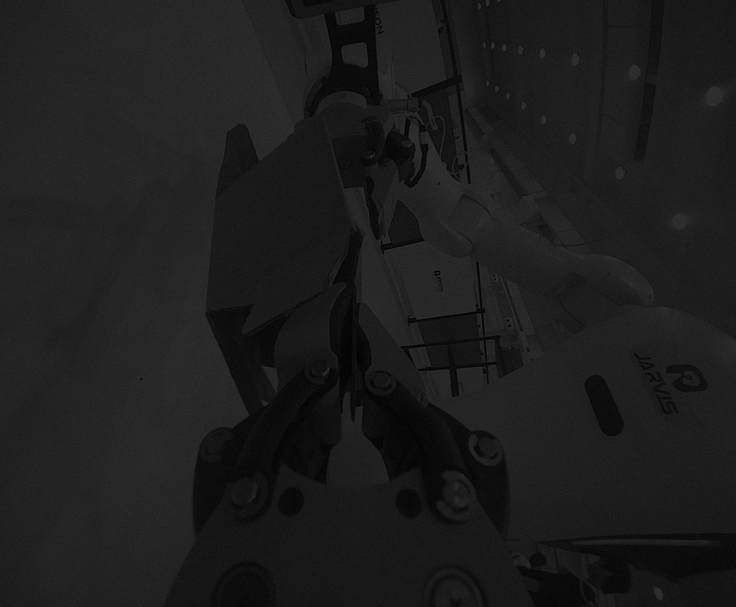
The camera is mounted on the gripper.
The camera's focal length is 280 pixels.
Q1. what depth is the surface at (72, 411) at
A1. Roughly 0.178 m

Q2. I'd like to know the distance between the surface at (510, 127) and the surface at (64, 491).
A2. Roughly 7.511 m

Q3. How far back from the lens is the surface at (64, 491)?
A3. Roughly 0.163 m

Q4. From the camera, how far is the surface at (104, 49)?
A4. Roughly 0.218 m

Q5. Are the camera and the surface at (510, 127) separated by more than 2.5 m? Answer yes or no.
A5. Yes

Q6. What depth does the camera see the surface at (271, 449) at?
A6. Roughly 0.066 m

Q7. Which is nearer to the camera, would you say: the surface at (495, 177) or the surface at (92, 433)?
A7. The surface at (92, 433)

